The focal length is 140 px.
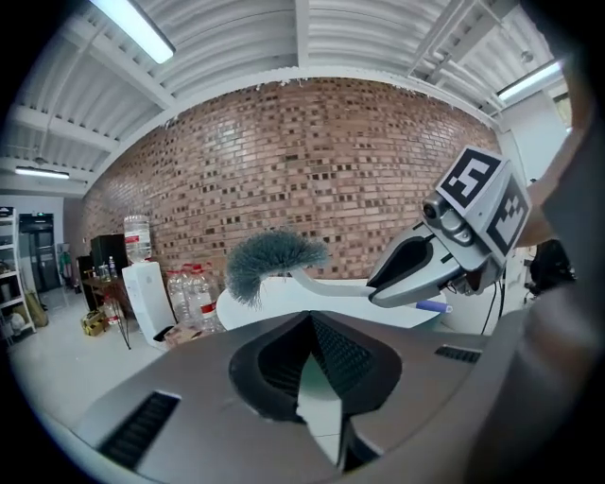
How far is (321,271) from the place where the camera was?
1.098m

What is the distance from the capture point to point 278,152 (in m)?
1.020

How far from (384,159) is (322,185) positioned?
1.919ft

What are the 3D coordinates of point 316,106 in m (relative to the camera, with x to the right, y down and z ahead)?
(0.096, -1.141, 0.977)

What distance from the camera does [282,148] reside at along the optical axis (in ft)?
3.337

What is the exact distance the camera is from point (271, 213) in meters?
1.061

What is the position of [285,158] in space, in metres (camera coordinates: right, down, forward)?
(-0.156, -0.621, 1.024)

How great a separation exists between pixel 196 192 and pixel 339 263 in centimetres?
136.4

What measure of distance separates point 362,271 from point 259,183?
107.1 cm

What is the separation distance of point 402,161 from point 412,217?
50.2 cm

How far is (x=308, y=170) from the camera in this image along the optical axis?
1032 millimetres

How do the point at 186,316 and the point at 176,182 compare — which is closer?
the point at 186,316

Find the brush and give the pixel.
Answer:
(268, 260)

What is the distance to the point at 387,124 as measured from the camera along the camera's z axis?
98.1cm

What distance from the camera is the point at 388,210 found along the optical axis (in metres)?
1.054

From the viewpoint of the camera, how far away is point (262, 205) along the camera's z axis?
1.057 m

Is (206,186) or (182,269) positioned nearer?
(182,269)
